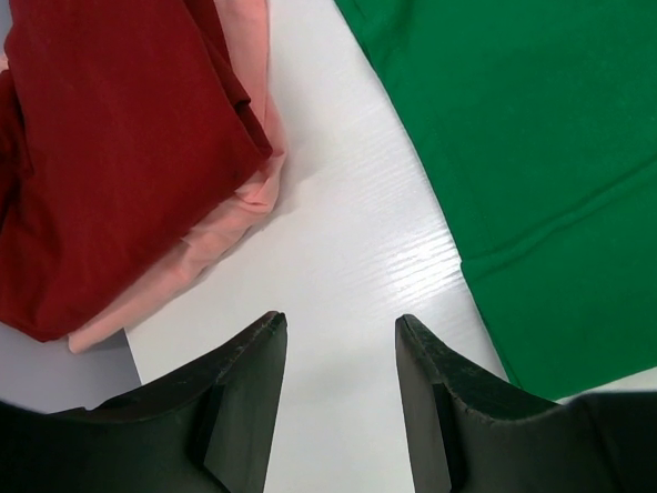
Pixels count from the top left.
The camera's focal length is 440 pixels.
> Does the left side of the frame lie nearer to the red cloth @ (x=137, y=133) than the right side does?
Yes.
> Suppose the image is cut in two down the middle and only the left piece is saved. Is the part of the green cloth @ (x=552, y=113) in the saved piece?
No.
